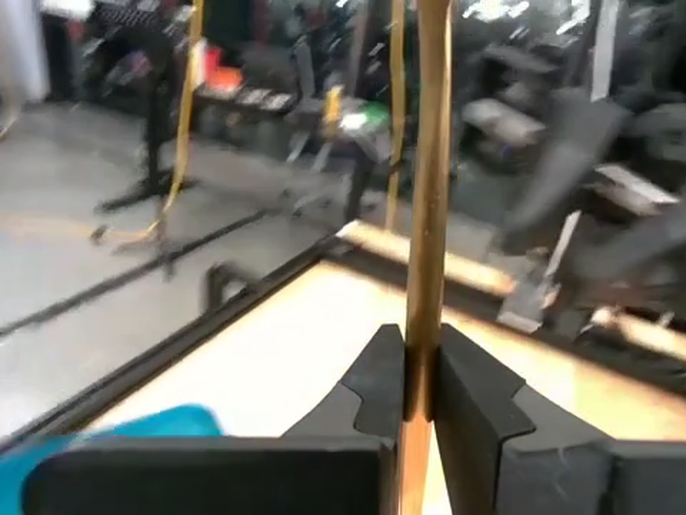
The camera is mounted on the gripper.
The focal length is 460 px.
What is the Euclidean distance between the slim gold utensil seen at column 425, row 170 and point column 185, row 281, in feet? roughly 7.3 ft
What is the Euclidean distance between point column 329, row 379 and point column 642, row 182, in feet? roughly 1.2 ft
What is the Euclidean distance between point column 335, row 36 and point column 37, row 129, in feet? roughly 8.1 ft
